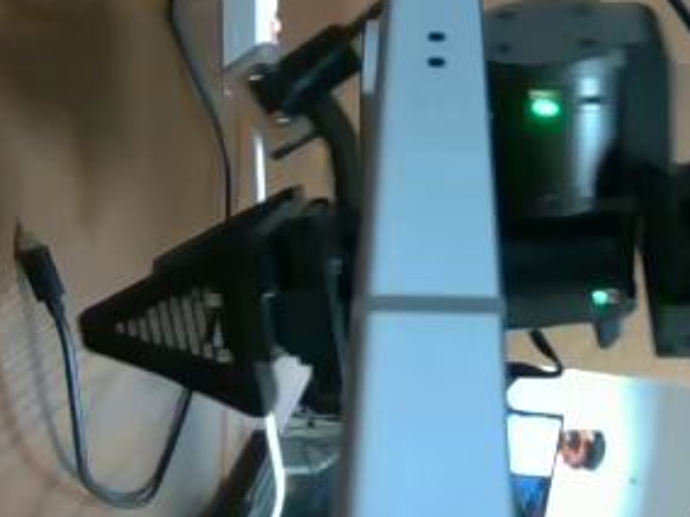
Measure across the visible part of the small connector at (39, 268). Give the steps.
Physical size ≈ 3.8 cm
Edge pixels: (19, 224), (56, 305)
Apparent size = √((56 − 19)² + (305 − 224)²) = 89 px
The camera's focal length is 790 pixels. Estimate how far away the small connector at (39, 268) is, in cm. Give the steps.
Depth = focal length × physical size / apparent size = 790 × 3.8 / 89 = 33.7 cm
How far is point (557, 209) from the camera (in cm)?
26.3
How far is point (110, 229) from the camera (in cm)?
40.7
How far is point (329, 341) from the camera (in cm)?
28.3
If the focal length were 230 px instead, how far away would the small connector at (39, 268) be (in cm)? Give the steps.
Depth = focal length × physical size / apparent size = 230 × 3.8 / 89 = 9.8 cm
